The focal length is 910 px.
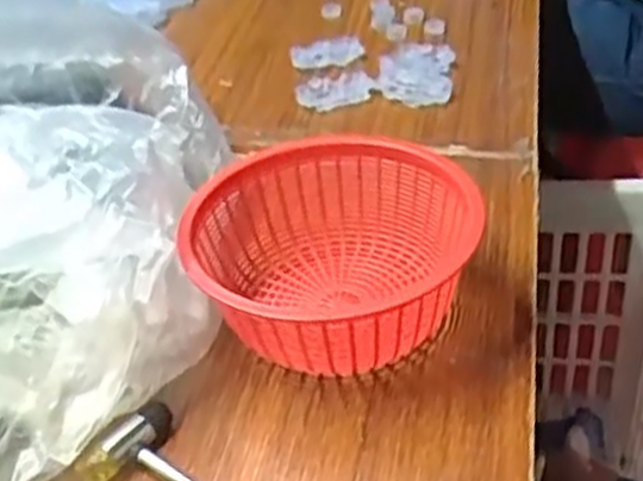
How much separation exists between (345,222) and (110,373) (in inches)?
8.00

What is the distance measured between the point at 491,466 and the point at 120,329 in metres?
0.22

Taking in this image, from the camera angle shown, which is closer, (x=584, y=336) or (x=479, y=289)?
(x=479, y=289)

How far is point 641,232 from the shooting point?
3.350 ft

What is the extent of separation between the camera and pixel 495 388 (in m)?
0.54

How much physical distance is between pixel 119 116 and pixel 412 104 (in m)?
0.31

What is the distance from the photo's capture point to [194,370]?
1.873 ft

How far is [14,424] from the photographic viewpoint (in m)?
0.48

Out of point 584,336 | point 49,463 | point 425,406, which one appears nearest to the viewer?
point 49,463

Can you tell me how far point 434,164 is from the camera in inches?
23.62

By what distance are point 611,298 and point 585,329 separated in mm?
58

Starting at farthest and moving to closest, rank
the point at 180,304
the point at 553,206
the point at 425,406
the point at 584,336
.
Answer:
the point at 584,336, the point at 553,206, the point at 180,304, the point at 425,406

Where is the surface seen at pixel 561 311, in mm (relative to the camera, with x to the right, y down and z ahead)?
(295, 87, 1121)

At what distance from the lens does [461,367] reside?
554 mm

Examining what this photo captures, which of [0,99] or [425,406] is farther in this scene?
[0,99]

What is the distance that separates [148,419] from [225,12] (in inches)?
23.94

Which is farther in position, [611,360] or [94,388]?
[611,360]

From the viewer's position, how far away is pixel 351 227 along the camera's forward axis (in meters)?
0.64

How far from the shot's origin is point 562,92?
1.12 metres

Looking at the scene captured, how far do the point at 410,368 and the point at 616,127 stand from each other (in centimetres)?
68.6

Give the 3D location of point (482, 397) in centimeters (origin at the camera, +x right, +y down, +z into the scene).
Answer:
(9.5, 9.2, 53.4)

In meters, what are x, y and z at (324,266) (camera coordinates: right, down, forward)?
(0.002, 0.018, 0.643)

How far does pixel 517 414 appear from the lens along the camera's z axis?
524mm
